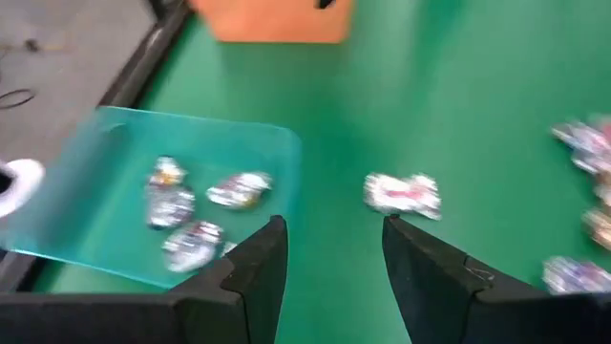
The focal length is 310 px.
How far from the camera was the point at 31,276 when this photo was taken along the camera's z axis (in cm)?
25.3

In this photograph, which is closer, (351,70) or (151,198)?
(151,198)

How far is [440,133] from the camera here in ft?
0.94

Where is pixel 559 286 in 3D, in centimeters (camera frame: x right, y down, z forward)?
(17.1, 7.6, 20.8)

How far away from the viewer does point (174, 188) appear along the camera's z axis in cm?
27.1

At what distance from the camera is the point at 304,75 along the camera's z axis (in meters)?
0.34

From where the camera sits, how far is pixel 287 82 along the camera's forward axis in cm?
34.1

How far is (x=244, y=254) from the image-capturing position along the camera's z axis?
0.08 meters

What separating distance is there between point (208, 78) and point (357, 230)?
0.24m

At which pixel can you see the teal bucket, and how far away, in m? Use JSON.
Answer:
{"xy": [115, 153], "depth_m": 0.278}

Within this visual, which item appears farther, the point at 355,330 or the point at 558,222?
the point at 558,222

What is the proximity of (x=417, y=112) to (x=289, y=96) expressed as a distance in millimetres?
132

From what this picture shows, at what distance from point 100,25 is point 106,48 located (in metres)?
0.26

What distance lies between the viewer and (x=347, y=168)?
0.916ft

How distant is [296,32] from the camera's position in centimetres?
35.9

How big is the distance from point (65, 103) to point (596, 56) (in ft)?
6.76

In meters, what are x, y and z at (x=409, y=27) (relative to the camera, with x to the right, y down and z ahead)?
(0.119, -0.175, 0.364)

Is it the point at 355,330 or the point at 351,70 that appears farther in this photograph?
the point at 351,70

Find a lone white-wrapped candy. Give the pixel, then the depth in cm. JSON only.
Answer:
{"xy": [402, 193], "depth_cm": 25.4}
